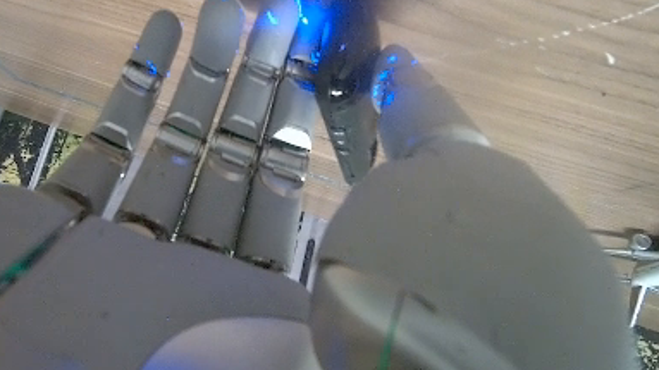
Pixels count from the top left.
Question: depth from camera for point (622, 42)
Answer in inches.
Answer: 5.7

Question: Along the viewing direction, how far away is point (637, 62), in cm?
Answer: 15.4

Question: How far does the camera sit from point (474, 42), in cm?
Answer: 16.1

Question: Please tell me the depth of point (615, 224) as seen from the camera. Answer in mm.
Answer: 314

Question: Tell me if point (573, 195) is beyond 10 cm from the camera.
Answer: Yes

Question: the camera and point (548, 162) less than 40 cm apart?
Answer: Yes

